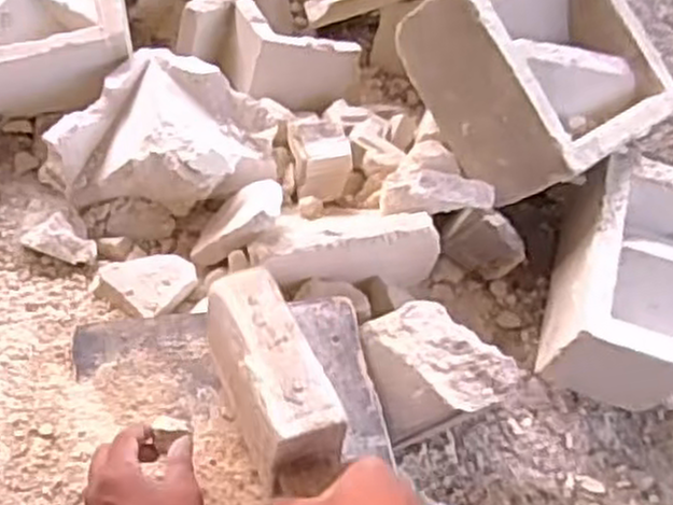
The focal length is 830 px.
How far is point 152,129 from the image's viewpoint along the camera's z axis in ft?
2.62

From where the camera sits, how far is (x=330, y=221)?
2.640 ft

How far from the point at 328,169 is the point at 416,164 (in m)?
0.08

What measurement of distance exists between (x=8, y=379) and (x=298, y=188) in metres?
0.36

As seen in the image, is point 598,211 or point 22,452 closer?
point 22,452

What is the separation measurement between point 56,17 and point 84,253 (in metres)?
0.26

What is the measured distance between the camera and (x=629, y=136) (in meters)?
0.82

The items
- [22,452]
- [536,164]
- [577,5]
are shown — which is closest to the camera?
[22,452]

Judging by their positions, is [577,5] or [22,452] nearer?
[22,452]

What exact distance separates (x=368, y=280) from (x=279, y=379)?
0.28m

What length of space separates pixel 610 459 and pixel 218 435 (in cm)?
35.6

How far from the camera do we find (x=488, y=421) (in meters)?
0.79

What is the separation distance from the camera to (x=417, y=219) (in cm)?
79.0

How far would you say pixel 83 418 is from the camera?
63.1cm

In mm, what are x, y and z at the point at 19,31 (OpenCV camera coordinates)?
(-328, -230, 821)

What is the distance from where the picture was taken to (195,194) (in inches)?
30.69

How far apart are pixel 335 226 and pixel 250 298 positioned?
0.681 feet

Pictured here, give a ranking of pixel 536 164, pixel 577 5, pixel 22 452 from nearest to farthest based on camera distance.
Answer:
pixel 22 452, pixel 536 164, pixel 577 5

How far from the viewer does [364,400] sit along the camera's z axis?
697 millimetres

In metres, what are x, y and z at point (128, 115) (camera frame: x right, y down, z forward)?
(-0.208, -0.137, 0.809)

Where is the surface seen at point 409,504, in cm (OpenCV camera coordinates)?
(4.0, 15.4, 52.6)

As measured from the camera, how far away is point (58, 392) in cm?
63.9

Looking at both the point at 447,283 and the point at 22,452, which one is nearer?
the point at 22,452
